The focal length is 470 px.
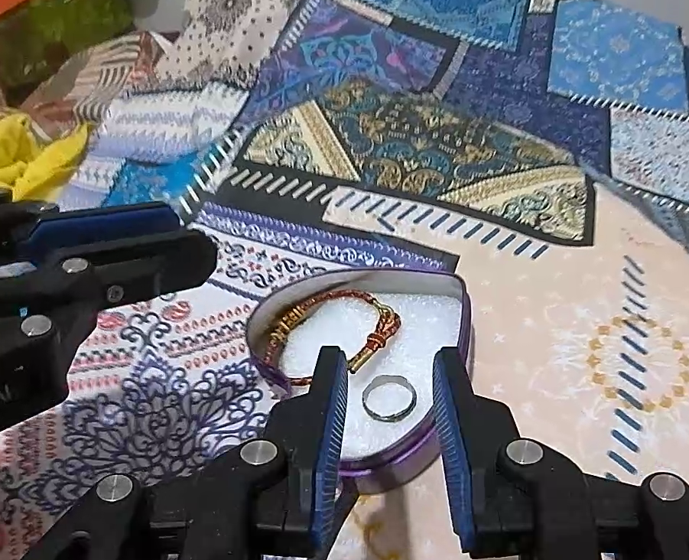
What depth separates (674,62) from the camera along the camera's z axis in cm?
46.4

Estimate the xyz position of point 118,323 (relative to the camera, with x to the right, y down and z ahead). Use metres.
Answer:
(-0.127, 0.026, 0.244)

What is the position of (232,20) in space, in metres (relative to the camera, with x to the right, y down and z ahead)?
(-0.152, -0.331, 0.535)

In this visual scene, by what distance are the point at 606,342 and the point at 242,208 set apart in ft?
0.758

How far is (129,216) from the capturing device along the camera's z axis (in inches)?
5.67

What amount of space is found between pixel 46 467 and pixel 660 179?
0.563 metres

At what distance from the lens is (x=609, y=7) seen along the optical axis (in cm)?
52.0

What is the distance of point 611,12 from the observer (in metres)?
0.512

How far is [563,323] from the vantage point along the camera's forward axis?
213mm

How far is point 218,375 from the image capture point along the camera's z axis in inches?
9.22

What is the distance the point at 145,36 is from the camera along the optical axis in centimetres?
92.1

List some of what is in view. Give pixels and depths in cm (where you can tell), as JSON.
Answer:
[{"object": "patchwork bedspread", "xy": [421, 139], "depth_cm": 31.0}, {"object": "red-and-gold braided bracelet", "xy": [322, 311]}, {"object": "silver ring", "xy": [391, 401]}, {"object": "heart-shaped purple tin", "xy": [463, 311], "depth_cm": 19.3}]

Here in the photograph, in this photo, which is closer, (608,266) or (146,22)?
(608,266)

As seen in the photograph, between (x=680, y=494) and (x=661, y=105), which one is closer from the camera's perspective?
(x=680, y=494)

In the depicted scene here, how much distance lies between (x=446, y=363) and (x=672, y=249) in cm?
22.7

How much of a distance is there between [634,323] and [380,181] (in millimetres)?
172

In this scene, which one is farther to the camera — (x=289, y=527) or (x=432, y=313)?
(x=432, y=313)

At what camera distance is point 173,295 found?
0.867 ft
